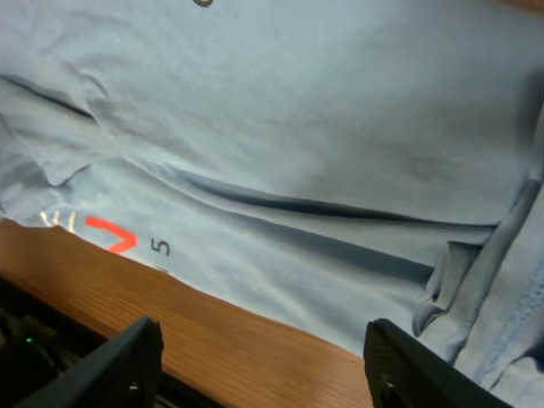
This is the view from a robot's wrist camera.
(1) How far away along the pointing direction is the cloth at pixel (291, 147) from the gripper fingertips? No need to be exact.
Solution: 9 cm.
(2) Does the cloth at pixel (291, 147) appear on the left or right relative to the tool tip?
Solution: Right.
